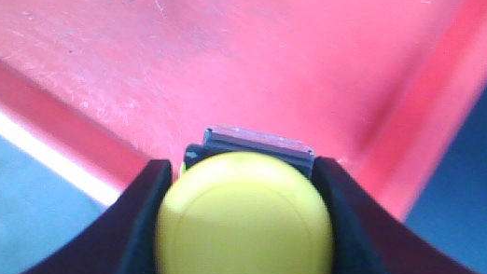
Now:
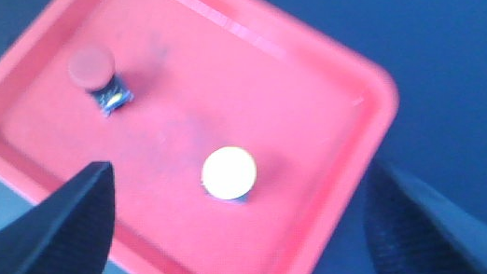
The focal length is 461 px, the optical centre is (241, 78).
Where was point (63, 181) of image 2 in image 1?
[18, 72]
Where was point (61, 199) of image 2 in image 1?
on the gripper
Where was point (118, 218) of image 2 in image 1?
[101, 126]
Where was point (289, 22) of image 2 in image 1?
out of view
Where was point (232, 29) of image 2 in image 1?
out of view
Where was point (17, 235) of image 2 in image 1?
on the gripper
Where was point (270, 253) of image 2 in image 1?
hidden
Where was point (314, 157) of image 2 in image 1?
[405, 32]
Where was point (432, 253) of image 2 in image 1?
on the gripper
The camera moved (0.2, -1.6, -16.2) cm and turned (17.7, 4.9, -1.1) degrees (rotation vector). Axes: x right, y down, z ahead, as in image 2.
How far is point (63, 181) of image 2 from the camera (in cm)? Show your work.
Match in image 1: (18, 72)
Lens distortion: small
With the camera's turn undone = (18, 72) rotated by (-17.7, -4.9, 1.1) degrees = (-46, 217)
Shift in x = -46 - 63 = -109 px
Pixels from centre = -46 - 241 = -287 px
Depth = (focal length * move right - pixels from centre * move ahead) / shift = (461 * 0.2 - (-287) * (-16.2)) / (-109) = (92.2 - 4649.4) / (-109) = -4557.2 / (-109) = 41.8 cm
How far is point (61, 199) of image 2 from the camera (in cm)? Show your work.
Match in image 1: it moves with the camera, so can't triangulate
Estimated depth ≈ 9.4 cm
